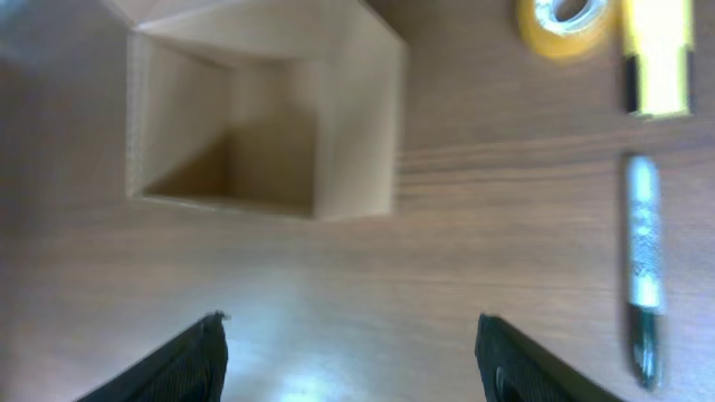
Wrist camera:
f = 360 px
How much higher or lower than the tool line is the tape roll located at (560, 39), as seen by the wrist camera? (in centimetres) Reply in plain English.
Should be 6.9 centimetres up.

